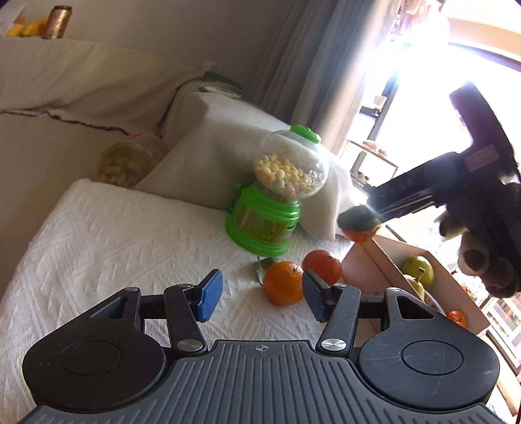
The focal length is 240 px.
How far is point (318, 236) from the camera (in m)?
0.344
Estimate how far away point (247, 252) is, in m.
0.274
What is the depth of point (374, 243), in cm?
27.6
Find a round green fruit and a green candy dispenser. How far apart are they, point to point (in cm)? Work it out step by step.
Round green fruit: pixel (411, 265), depth ≈ 33.4 cm
Green candy dispenser: pixel (290, 168), depth ≈ 25.8 cm
Difference across the image ≈ 24.9 cm
Depth difference = 33.4 - 25.8 = 7.6 cm
Straight-line distance = √(difference across the image² + depth difference²) = √(24.9² + 7.6²) = 26.0 cm
